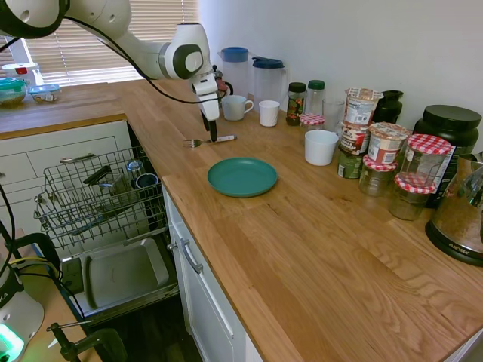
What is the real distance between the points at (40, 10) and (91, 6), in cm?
13.4
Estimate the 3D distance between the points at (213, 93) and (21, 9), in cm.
50.0
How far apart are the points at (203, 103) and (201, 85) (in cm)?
5.1
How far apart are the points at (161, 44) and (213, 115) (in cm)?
22.7
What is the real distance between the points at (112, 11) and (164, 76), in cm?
24.1
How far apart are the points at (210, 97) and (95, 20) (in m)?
0.35
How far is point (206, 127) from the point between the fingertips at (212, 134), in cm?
4.4
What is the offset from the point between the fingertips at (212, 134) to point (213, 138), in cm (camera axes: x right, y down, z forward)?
0.9, 1.9, -4.5
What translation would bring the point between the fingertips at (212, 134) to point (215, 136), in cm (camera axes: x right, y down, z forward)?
1.5, 1.3, -4.9
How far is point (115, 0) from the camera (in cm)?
54.4
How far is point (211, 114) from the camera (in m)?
0.86
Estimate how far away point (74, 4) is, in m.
0.51
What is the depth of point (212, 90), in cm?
83.5
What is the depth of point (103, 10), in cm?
53.7
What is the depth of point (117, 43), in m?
0.69
